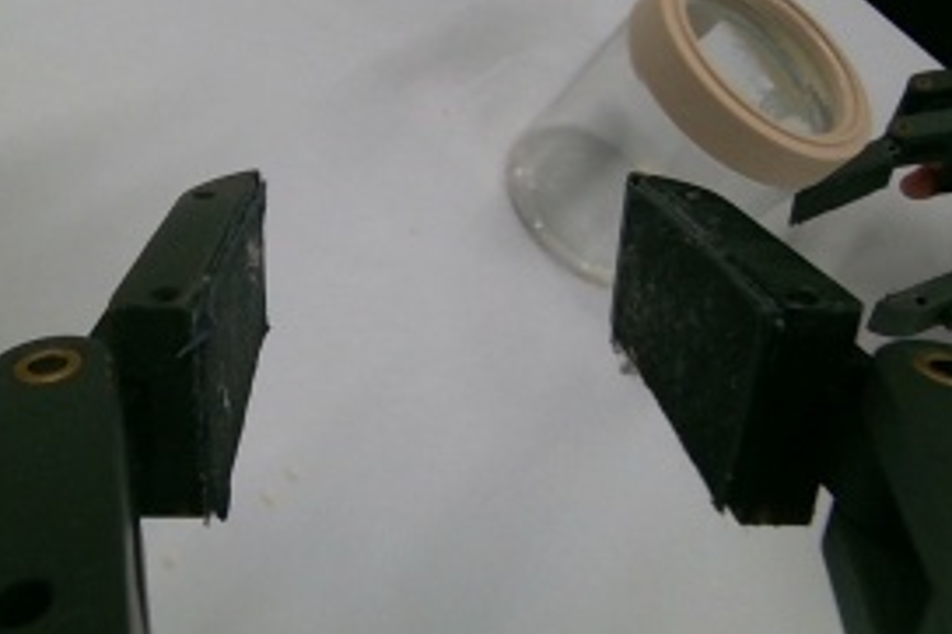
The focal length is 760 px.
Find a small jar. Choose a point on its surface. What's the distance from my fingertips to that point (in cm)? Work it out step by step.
Where the fingertips would meet: pixel (435, 234), depth ≈ 11.2 cm
Small jar: pixel (715, 99), depth ≈ 21.0 cm
Ahead = object depth - fingertip depth = 21.0 - 11.2 = 9.8 cm
Right of the fingertips ≈ 8.7 cm
Down from the fingertips ≈ -3.6 cm
Distance = sqrt(ahead^2 + right^2 + down^2) = sqrt(9.8^2 + 8.7^2 + (-3.6)^2) = 13.6 cm
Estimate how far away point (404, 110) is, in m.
0.291
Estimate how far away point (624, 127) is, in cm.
23.9
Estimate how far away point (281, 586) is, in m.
0.192
